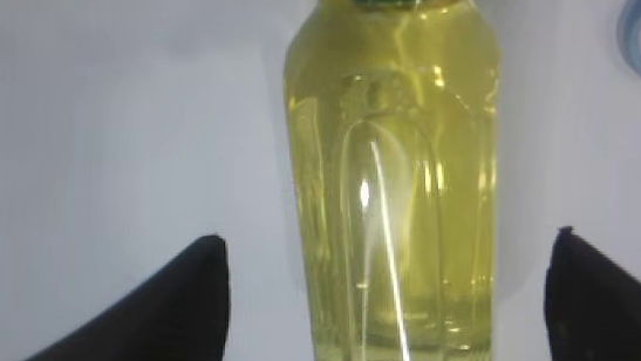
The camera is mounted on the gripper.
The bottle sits 4.8 centimeters from the gripper's fingertips.
